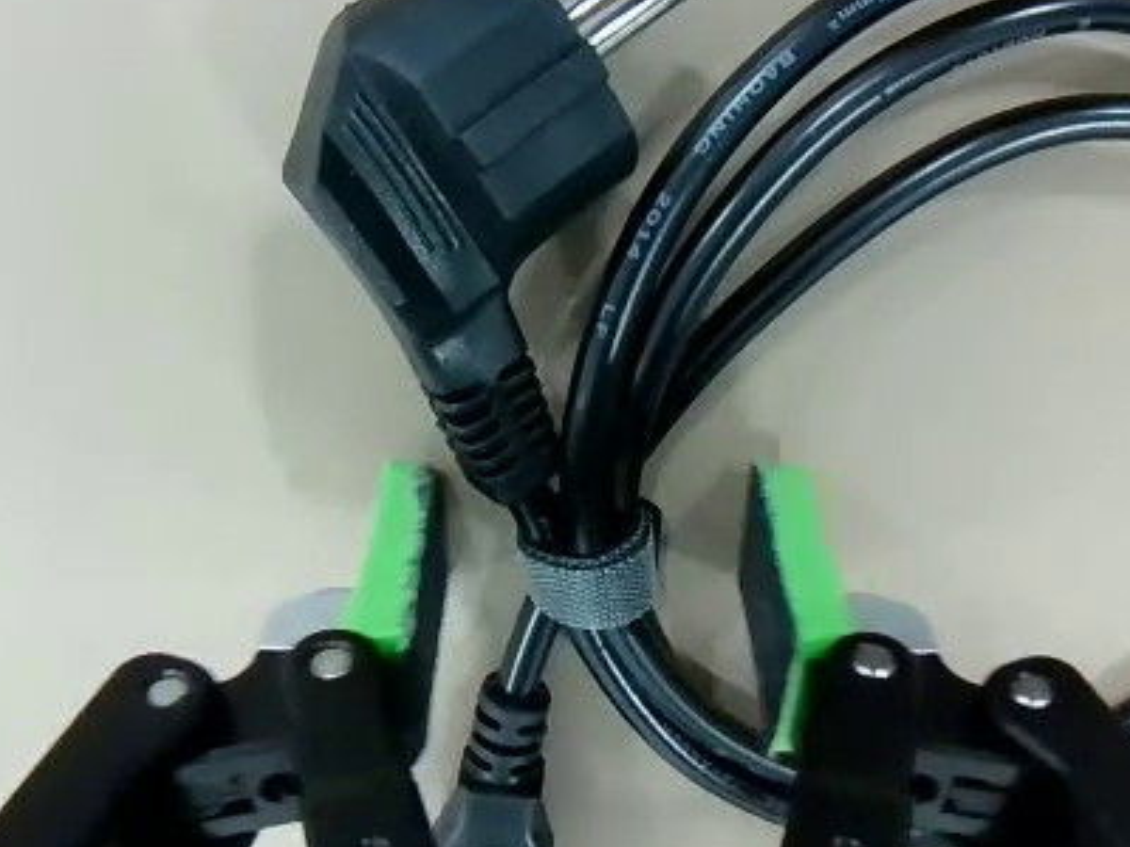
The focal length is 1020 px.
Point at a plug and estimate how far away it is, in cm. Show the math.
Pixel: (459, 148)
Edges: (370, 298), (633, 134)
Apparent span = √((633 − 370)² + (298 − 134)²) = 310 px
Actual span ≈ 3.5 cm
Depth = focal length × actual span ÷ apparent span = 1020 × 3.5 ÷ 310 = 11.5 cm
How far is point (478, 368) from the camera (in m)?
0.121
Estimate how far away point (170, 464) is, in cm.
15.4
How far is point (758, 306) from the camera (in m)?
0.138
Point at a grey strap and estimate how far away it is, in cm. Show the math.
Pixel: (583, 585)
Edges: (529, 595), (655, 566)
Apparent span = √((655 − 529)² + (595 − 566)²) = 129 px
Actual span ≈ 1.8 cm
Depth = focal length × actual span ÷ apparent span = 1020 × 1.8 ÷ 129 = 14.2 cm
